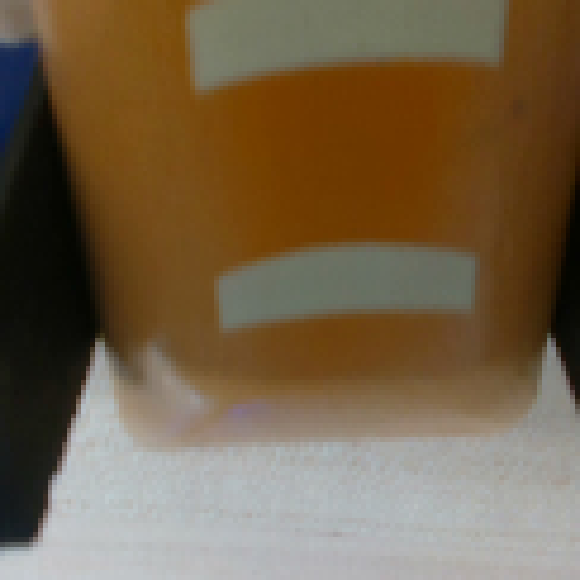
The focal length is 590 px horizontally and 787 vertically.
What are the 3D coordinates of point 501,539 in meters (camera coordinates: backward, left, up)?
(-0.103, -0.037, -0.033)

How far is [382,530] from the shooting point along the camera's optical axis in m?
0.103

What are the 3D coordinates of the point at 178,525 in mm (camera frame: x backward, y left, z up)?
(-103, 19, -31)

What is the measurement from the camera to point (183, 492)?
0.101 meters

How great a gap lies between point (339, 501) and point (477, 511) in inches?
0.92

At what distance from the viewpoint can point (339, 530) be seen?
4.08 inches

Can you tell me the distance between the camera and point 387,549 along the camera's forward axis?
0.344 ft

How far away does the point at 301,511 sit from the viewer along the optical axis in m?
0.102

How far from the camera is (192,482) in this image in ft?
0.328

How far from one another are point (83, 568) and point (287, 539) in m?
0.037

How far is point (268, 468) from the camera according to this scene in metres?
0.099

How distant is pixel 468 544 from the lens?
4.07 inches

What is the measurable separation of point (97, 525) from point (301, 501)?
0.036 meters

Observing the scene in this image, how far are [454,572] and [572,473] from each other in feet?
0.080

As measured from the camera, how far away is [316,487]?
100 mm

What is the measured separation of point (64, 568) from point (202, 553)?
0.025 m

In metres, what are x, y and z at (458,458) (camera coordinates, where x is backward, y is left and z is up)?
(-0.097, -0.028, -0.021)
